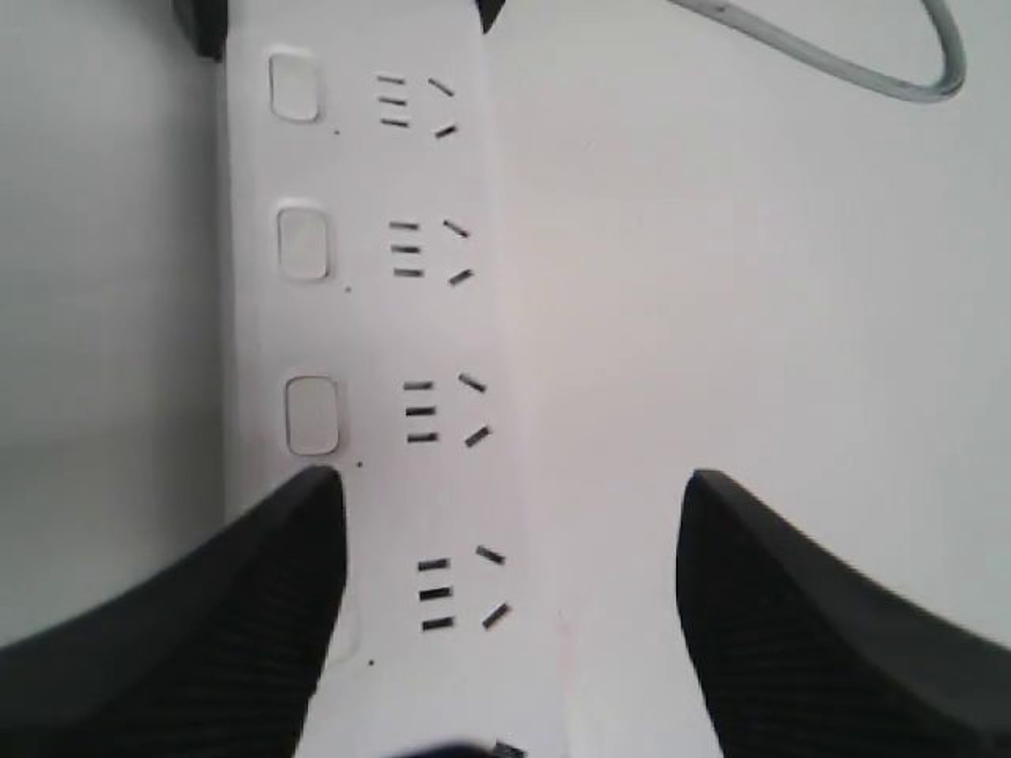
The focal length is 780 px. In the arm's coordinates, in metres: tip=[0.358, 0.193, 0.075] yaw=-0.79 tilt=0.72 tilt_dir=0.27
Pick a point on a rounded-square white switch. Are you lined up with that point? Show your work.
Rounded-square white switch: pixel (310, 395)
Spot straight below the gripper: (401, 559)
Gap right in the image ≈ -0.022 m
Gap up in the image ≈ 0.035 m
Image right, in the arm's axes = (cos(yaw), sin(yaw)) = (cos(-0.79), sin(-0.79)) = (0.704, -0.710)
Image up, in the arm's axes = (-sin(yaw), cos(yaw)) = (0.710, 0.704)
Move = gap right * image right + gap up * image up = -0.022 * (0.704, -0.710) + 0.035 * (0.710, 0.704) = (0.009, 0.040) m
Goal = tip + move = (0.358, 0.193) + (0.009, 0.040) = (0.367, 0.233) m
Distance to move = sqrt(0.009^2 + 0.040^2) = 0.041 m
Lined up (within 0.02 m)? 0.041 >= 0.02, so no
